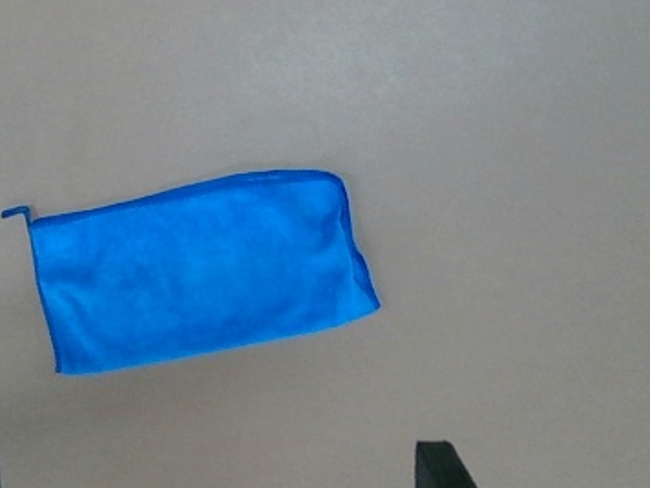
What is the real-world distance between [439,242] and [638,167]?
188 mm

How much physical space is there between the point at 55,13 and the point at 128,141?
0.428 ft

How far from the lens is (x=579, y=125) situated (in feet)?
2.11

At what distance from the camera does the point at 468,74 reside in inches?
24.80

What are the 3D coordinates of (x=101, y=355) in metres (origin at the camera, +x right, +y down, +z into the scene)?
(-0.205, 0.101, 0.635)

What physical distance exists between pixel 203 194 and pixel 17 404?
0.865 ft

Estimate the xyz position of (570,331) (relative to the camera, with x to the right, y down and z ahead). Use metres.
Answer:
(0.220, 0.078, 0.669)

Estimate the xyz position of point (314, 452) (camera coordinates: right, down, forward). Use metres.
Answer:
(-0.011, 0.192, 0.669)

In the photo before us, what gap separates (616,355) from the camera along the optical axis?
2.217ft

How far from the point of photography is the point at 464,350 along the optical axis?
66.5cm

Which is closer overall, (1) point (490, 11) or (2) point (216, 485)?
(1) point (490, 11)

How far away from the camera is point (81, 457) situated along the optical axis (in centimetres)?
65.3

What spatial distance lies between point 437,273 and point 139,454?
1.055 ft

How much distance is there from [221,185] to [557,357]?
34.3cm

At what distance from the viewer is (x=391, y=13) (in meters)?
0.62

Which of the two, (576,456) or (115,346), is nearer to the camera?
(115,346)

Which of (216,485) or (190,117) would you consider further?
(216,485)

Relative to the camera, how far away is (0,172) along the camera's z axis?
24.06 inches

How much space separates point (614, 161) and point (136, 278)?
440 mm

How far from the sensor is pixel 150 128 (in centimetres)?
61.7

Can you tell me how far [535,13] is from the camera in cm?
62.7
